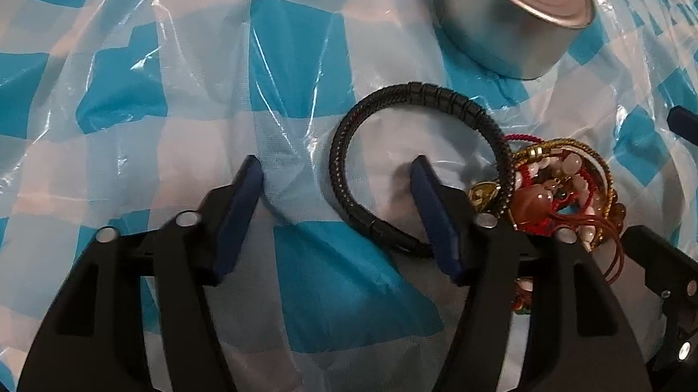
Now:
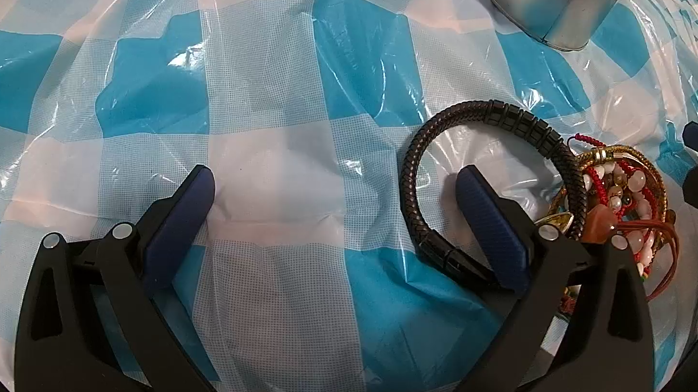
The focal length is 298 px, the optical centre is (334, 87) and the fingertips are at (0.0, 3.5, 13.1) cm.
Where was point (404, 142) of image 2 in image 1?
[332, 129]
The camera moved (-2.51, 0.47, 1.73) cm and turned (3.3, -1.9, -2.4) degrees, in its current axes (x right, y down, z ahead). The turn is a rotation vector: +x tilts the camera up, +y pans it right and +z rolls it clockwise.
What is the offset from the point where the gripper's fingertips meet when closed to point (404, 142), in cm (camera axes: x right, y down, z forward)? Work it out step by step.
In image 1: (332, 129)
Lens distortion: small
Corrected for the turn = (332, 129) rotated by (-3.3, 1.9, 2.4) degrees = (340, 147)
Shift in x = 340 - 404 = -64 px
Pixels from centre = 340 - 334 = 6 px
Depth = (focal length * move right - pixels from centre * move ahead) / shift = (298 * (-2.51) - 6 * 1.73) / (-64) = (-747.98 - 10.38) / (-64) = -758.36 / (-64) = 11.8 cm
Right of the camera ~ 2.9 cm
Down from the camera ~ 2.3 cm
From the fingertips = (right, down, depth) - fingertips = (2.9, 2.3, 11.8) - (0.0, 3.5, 13.1) = (2.9, -1.2, -1.3) cm
If I closed now, would that point be between the fingertips? maybe
